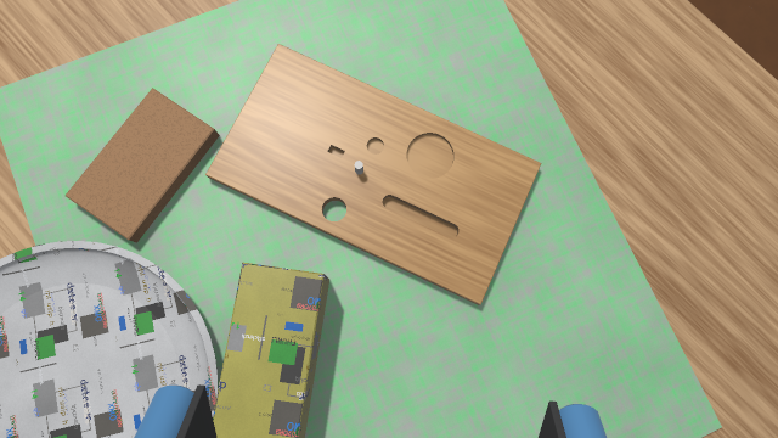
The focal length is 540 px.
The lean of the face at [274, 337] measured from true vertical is 90 deg.
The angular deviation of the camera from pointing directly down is 11 deg.
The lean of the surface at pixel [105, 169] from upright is 90 deg.
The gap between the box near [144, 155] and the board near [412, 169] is 0.007 metres.
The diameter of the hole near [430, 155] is 0.030 metres.
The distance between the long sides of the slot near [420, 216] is 0.009 metres.
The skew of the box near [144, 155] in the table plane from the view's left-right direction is 56 deg.
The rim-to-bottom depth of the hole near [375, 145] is 0.004 metres.
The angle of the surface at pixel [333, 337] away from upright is 90 deg.
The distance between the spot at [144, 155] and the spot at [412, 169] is 0.166 metres.
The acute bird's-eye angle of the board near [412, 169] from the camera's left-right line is 25 deg.
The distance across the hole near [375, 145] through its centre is 0.011 metres.
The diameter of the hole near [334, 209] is 0.015 metres.
